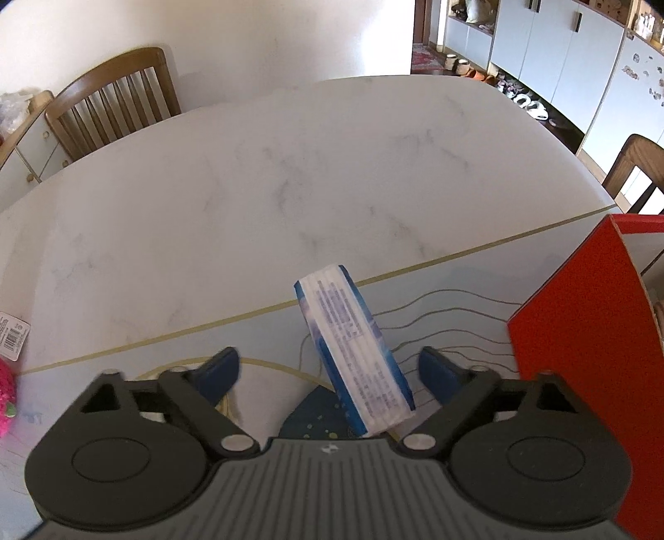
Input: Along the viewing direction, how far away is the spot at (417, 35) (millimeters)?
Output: 2182 millimeters from the camera.
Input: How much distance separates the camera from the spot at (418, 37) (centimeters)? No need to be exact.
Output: Close to 221 centimeters.
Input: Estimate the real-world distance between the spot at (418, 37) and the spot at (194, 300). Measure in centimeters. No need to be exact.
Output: Close to 318 centimeters.
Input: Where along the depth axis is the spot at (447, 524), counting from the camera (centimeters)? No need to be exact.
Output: 4 centimeters from the camera.
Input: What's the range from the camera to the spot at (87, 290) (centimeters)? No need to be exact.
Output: Close to 21 centimeters.
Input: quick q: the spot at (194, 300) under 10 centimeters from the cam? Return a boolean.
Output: False
